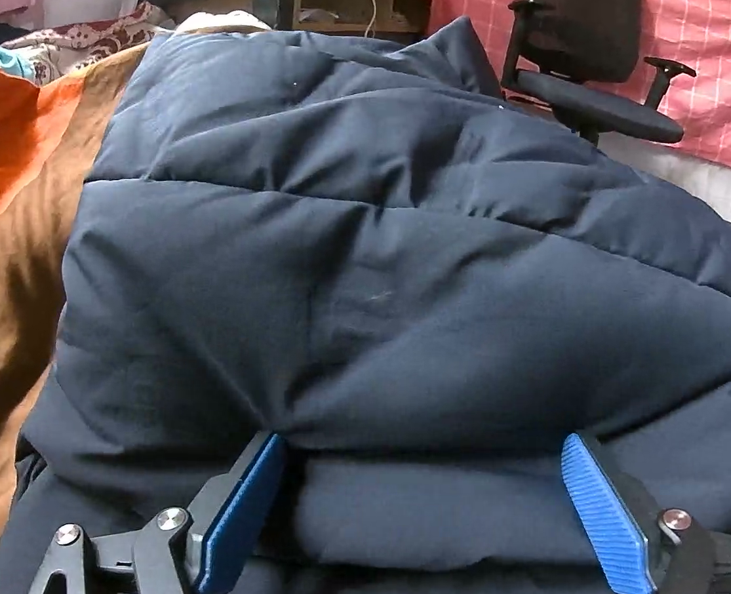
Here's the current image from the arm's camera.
distance camera to the surface at column 604, row 301 = 88 mm
distance camera to the surface at column 210, row 455 = 103 mm
extra camera distance the surface at column 582, row 193 compared to the surface at column 676, row 466 = 24 mm
farthest of the surface at column 358, row 229 and the surface at column 592, row 83 = the surface at column 592, row 83
the surface at column 292, row 2 camera depth = 494 mm
the surface at column 604, row 301 ↔ the surface at column 358, row 229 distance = 67 mm
Distance (the surface at column 292, row 2, the surface at column 592, row 83) = 1152 mm
